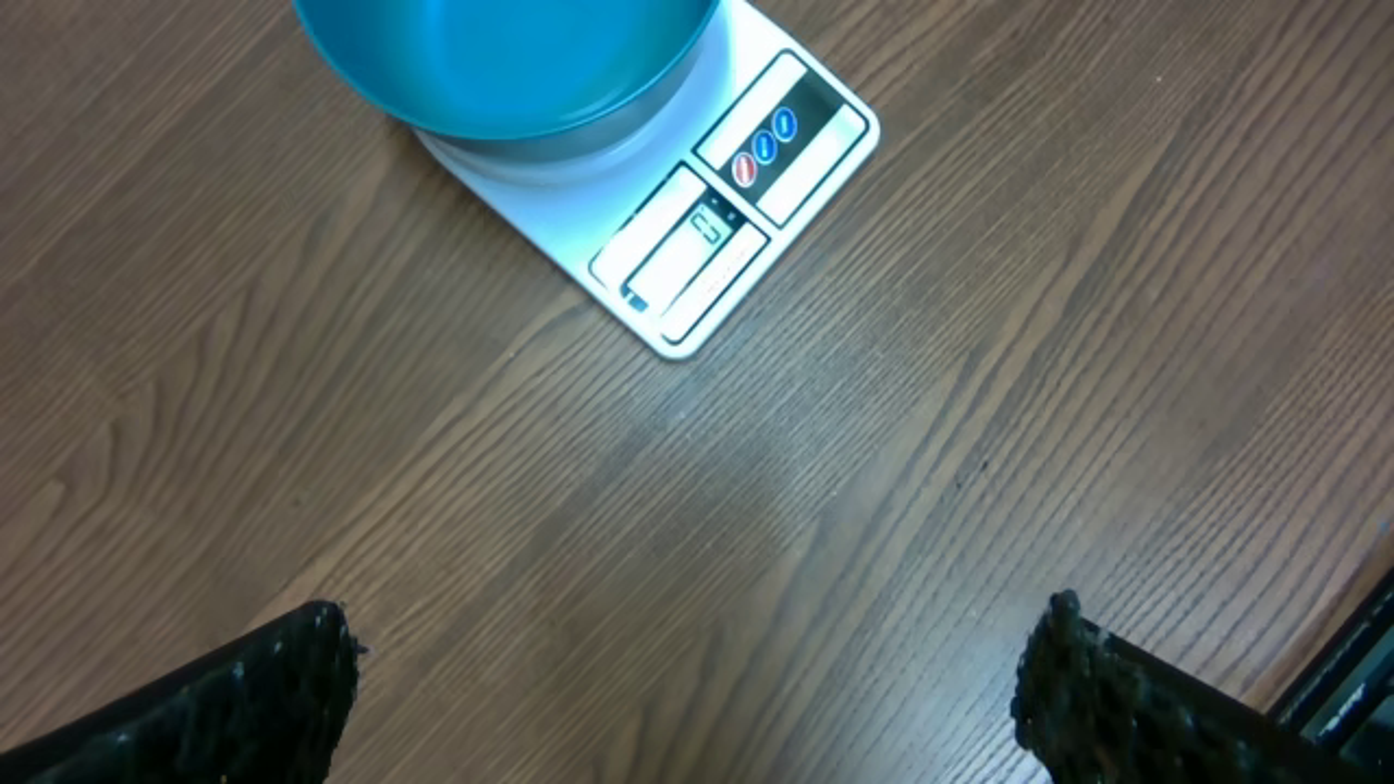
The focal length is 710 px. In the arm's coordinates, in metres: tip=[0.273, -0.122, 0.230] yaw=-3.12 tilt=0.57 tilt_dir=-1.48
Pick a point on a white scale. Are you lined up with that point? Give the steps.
White scale: at (665, 216)
Where the gripper would land: (716, 525)
Gap right in the image ≈ -0.024 m
Gap up in the image ≈ 0.141 m
Image right, in the arm's axes = (cos(yaw), sin(yaw)) = (cos(-3.12), sin(-3.12)) = (-1.000, -0.022)
Image up, in the arm's axes = (-sin(yaw), cos(yaw)) = (0.022, -1.000)
Move = gap right · image right + gap up · image up = -0.024 · (-1.000, -0.022) + 0.141 · (0.022, -1.000) = (0.027, -0.140) m
Goal = tip + move = (0.273, -0.122) + (0.027, -0.140) = (0.300, -0.262) m
Length of the move = √(0.027² + (-0.140)²) = 0.143 m
Lined up (within 0.02 m)? 0.143 ≥ 0.02, so no
